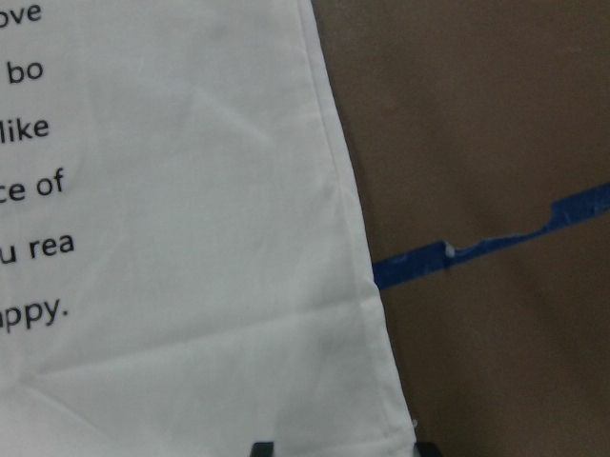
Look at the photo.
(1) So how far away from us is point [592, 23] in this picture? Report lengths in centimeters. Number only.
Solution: 16.7
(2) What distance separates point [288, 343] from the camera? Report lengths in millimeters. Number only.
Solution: 157
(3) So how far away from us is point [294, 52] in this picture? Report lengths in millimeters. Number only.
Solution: 169
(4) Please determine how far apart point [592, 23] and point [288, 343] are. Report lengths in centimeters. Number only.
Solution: 16.6
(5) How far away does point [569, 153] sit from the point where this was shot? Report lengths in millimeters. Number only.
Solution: 163
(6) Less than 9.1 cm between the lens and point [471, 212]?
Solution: No.
